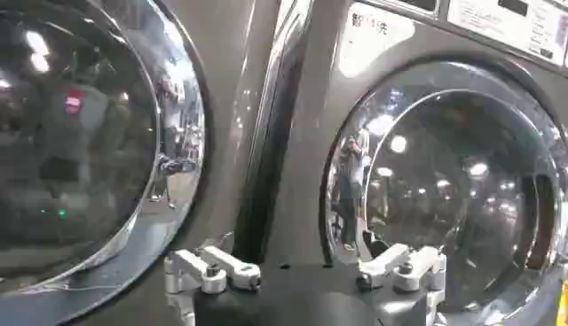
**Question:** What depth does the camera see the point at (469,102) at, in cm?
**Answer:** It's 57.3 centimeters away.

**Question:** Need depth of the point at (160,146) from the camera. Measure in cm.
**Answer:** It's roughly 44.2 centimeters from the lens.

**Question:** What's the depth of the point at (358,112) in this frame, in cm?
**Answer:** That's 51.9 centimeters.

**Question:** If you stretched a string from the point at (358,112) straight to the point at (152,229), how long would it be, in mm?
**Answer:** Straight line: 390 millimeters.

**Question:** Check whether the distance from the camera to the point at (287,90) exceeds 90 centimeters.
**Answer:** No.

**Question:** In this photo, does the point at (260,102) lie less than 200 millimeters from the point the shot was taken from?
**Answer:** No.

